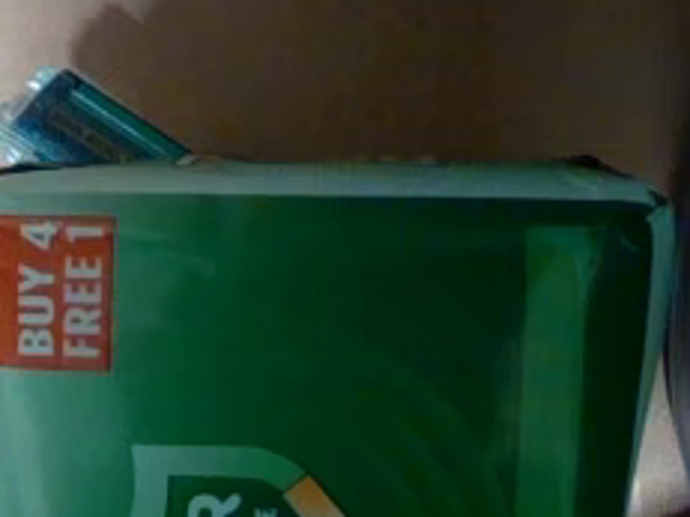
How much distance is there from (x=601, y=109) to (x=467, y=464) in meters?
0.063

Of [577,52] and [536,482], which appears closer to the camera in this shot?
[536,482]

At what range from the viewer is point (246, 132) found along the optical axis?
11.5 cm

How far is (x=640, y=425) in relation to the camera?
2.78 inches

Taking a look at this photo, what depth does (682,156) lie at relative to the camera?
0.391 feet

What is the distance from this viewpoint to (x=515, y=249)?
67mm

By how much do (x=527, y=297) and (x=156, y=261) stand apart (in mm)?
26

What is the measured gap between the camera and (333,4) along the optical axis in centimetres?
11.4

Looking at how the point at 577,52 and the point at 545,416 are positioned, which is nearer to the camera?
the point at 545,416

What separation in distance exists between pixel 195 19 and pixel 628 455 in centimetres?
7.1

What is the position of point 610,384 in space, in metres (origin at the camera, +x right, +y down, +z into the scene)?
(0.019, 0.009, 0.069)

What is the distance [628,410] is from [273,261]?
27 mm

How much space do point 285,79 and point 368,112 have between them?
1.1 centimetres

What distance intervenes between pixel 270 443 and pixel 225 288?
0.037ft

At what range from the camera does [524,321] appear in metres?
0.067

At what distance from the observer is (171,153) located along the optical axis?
10.6 cm

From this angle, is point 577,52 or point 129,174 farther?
point 577,52

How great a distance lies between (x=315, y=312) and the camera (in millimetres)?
67

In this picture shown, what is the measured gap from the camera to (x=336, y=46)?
0.377 feet

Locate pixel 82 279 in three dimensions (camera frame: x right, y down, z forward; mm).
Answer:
(-18, 1, 66)

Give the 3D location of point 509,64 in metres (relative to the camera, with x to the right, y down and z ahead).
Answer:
(0.019, -0.023, 0.116)
